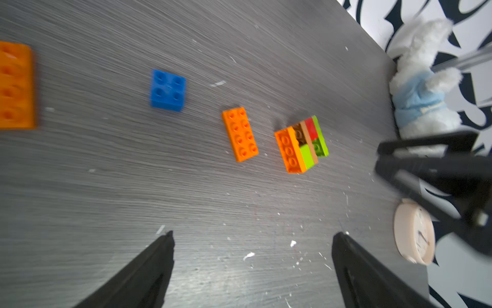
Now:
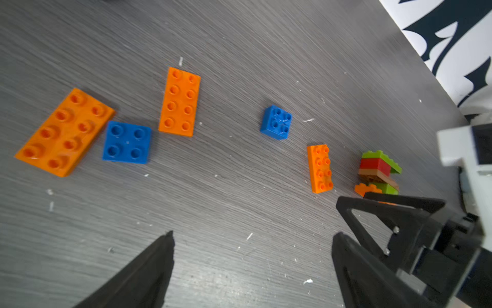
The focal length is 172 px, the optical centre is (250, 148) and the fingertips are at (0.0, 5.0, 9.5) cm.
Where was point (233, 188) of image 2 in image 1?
[124, 180]
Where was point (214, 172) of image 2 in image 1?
[88, 166]
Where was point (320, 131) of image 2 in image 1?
[236, 94]
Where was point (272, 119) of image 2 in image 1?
[153, 86]
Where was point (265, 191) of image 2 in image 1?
[173, 173]
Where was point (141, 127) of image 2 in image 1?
out of view
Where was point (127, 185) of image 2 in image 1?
out of view
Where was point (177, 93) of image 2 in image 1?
out of view
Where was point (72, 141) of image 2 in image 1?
out of view
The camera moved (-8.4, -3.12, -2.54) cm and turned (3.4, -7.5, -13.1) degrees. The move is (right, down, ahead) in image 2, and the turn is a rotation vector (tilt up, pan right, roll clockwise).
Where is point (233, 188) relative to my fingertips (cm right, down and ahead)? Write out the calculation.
Match in image 1: (124, 180)
Lens distortion: small
Without the rotation = (124, 180) rotated by (-3.4, 7.5, 13.1) degrees = (150, 163)
Disparity in x = 150 - 233 = -83 px
Pixels from centre = 150 - 250 = -100 px
Depth = (focal length * move right - pixels from centre * move ahead) / disparity = (172 * (-8.4) - (-100) * (-2.54)) / (-83) = (-1444.8 - 254) / (-83) = -1698.8 / (-83) = 20.5 cm
Right of the camera ~ -2.0 cm
Down from the camera ~ 4.4 cm
Offset = (right, down, depth) - fingertips = (-2.0, 4.4, 20.5) - (0.0, 5.0, 9.5) = (-2.0, -0.6, 11.0) cm
Is that point where the fingertips would close? no
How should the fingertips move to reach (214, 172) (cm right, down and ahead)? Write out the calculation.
Match in image 1: (88, 166)
Lens distortion: small
Without the rotation = (88, 166) rotated by (-3.4, 7.5, 13.1) degrees = (125, 143)
Disparity in x = 125 - 214 = -89 px
Pixels from centre = 125 - 250 = -125 px
Depth = (focal length * move right - pixels from centre * move ahead) / disparity = (172 * (-8.4) - (-125) * (-2.54)) / (-89) = (-1444.8 - 317.5) / (-89) = -1762.3 / (-89) = 19.8 cm
Right of the camera ~ -4.1 cm
Down from the camera ~ 2.5 cm
Offset = (right, down, depth) - fingertips = (-4.1, 2.5, 19.8) - (0.0, 5.0, 9.5) = (-4.1, -2.5, 10.3) cm
Is that point where the fingertips would close? no
